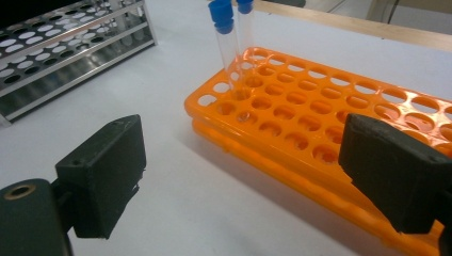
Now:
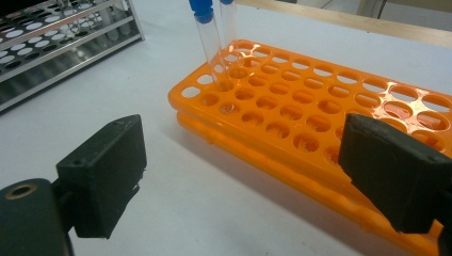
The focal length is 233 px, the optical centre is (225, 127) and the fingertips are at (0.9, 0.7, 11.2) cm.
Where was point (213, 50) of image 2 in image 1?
[230, 58]
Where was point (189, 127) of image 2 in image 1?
[204, 135]
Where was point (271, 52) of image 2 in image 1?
[287, 60]
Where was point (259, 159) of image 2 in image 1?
[275, 169]
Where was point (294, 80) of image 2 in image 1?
[311, 89]
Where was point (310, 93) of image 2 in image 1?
[328, 102]
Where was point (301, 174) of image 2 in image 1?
[318, 185]
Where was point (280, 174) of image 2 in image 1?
[296, 184]
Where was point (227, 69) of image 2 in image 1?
[243, 77]
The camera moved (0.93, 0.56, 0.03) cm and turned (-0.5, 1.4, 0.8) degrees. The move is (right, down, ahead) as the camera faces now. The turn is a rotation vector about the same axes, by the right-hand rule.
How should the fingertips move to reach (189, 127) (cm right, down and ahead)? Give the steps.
In image 1: (204, 135)
Lens distortion: small
Without the rotation = (204, 135) rotated by (0.5, -1.4, -0.8) degrees = (198, 133)
Parallax in x = 198 - 189 = 9 px, too small to triangulate
Depth: about 22.4 cm
Right of the camera = (x - centre x) * depth / focal length = (189 - 225) * 22.4 / 233 = -3.5 cm
Down from the camera = (y - centre y) * depth / focal length = (127 - 127) * 22.4 / 233 = 0.0 cm
From the fingertips = (right, down, depth) - fingertips = (-3.5, 0.0, 22.4) - (0.9, 0.7, 11.2) = (-4.4, -0.7, 11.2) cm
Would the fingertips close on that exact spot? no
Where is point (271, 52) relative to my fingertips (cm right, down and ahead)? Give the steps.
In image 1: (287, 60)
Lens distortion: small
Without the rotation = (287, 60) rotated by (0.5, -1.4, -0.8) degrees = (280, 57)
Parallax in x = 280 - 271 = 9 px, too small to triangulate
Depth: about 24.7 cm
Right of the camera = (x - centre x) * depth / focal length = (271 - 225) * 24.7 / 233 = 4.9 cm
Down from the camera = (y - centre y) * depth / focal length = (52 - 127) * 24.7 / 233 = -8.0 cm
From the fingertips = (right, down, depth) - fingertips = (4.9, -8.0, 24.7) - (0.9, 0.7, 11.2) = (4.0, -8.7, 13.5) cm
Would the fingertips close on that exact spot? no
